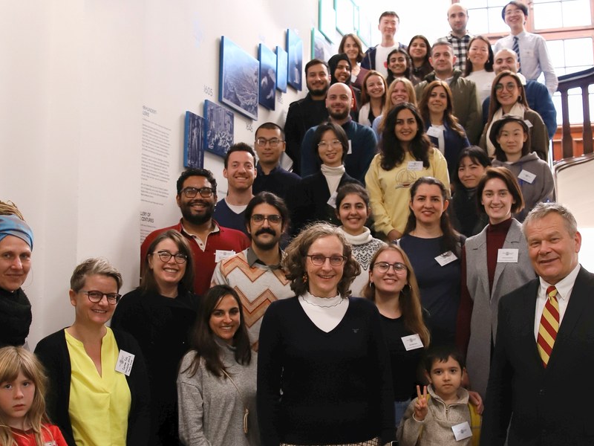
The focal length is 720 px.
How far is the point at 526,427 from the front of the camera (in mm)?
2141

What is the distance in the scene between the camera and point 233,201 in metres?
4.24

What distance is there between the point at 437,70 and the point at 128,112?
3.01 m

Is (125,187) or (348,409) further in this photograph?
(125,187)

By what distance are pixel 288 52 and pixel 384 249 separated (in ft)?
13.0

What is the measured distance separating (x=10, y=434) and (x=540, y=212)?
6.11 feet

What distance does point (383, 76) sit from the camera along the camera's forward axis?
6243 millimetres

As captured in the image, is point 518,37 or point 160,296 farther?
point 518,37

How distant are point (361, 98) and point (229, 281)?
2.90 m

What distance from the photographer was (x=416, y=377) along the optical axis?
10.2ft

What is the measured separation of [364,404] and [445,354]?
0.69m

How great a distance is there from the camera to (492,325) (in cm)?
327

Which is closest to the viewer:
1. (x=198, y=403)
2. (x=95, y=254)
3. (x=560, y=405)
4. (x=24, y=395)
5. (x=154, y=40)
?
(x=560, y=405)

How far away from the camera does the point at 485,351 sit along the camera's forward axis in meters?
3.27

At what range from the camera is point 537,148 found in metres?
4.96

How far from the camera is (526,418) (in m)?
2.14

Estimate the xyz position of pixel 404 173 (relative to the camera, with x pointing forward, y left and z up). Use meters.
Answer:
(4.31, -0.64, 0.30)

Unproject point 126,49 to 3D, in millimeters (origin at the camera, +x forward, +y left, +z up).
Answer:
(3807, 888, 905)

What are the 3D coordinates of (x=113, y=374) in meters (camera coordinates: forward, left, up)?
(2.80, 0.70, -0.58)

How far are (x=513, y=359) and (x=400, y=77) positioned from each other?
3.58 meters

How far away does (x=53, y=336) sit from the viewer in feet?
9.10

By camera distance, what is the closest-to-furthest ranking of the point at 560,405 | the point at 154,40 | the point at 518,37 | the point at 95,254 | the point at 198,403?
the point at 560,405
the point at 198,403
the point at 95,254
the point at 154,40
the point at 518,37

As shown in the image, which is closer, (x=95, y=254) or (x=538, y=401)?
(x=538, y=401)
